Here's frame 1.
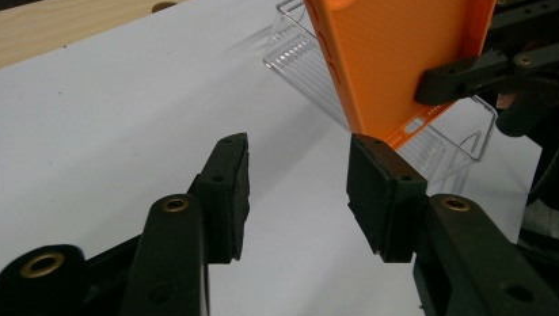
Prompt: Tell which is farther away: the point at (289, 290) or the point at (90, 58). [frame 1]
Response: The point at (90, 58), I'd say.

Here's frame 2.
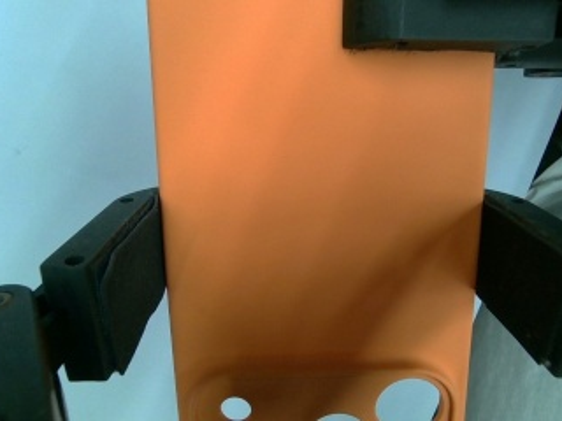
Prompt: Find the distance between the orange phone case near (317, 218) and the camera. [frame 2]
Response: The camera is 8.4 cm from the orange phone case near (317, 218).

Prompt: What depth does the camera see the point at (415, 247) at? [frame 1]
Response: Estimated at 8.1 cm.

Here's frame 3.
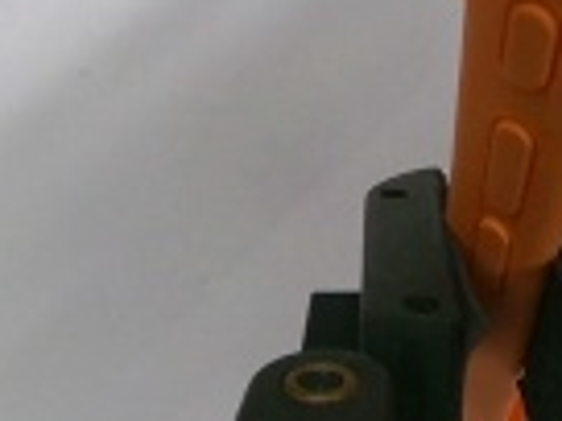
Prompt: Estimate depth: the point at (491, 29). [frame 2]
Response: Around 7.1 cm.

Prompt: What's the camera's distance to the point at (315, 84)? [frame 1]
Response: Depth: 37.1 cm.

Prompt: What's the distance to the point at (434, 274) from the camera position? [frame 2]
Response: Approximately 8.6 cm.

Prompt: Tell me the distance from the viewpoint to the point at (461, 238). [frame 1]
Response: The depth is 6.1 cm.

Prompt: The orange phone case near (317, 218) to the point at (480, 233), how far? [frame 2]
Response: Just about 3.8 cm.

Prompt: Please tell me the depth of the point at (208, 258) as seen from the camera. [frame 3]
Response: Its depth is about 23.2 cm.

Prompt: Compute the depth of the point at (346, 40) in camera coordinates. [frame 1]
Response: Somewhere near 10.6 cm.

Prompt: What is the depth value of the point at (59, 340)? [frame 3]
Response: 22.5 cm.

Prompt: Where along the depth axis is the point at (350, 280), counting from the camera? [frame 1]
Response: About 26.2 cm from the camera.

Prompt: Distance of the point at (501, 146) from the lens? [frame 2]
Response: Roughly 23.4 cm.

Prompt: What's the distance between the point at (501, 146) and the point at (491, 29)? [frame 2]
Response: Around 19.0 cm, point to point.

